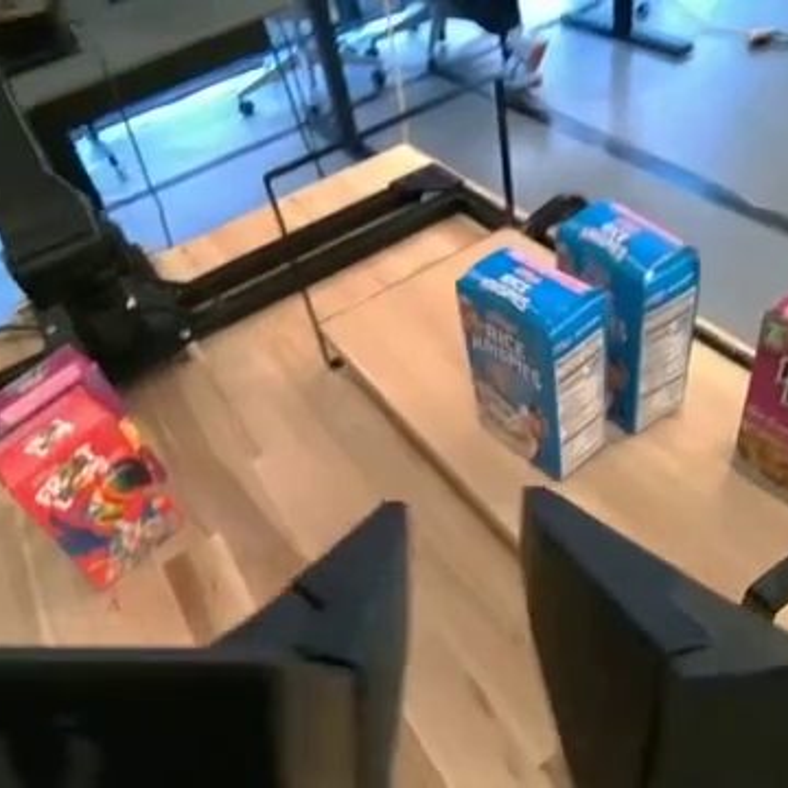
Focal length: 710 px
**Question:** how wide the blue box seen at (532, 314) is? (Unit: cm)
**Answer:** Approx. 8.1 cm

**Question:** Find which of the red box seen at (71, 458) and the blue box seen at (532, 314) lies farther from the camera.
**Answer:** The red box

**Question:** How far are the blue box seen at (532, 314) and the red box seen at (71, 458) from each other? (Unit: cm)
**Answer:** Approx. 29.4 cm

